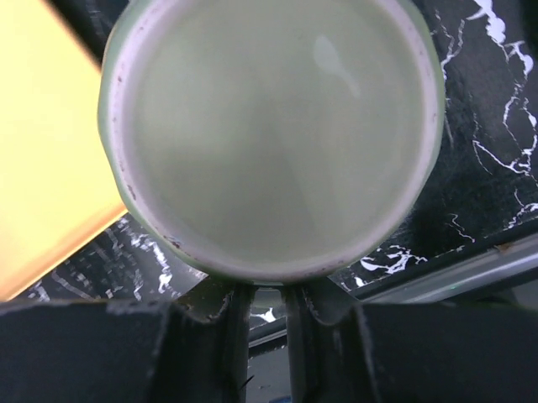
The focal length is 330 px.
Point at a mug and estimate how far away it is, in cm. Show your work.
Pixel: (271, 129)
Edge pixels: (102, 142), (440, 142)
Span in the image = 440 - 102 = 338 px
Real span: about 7.6 cm
Distance = focal length * real span / span in the image = 330 * 7.6 / 338 = 7.4 cm
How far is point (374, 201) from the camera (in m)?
0.08
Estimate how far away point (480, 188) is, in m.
0.21
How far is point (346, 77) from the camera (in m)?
0.07
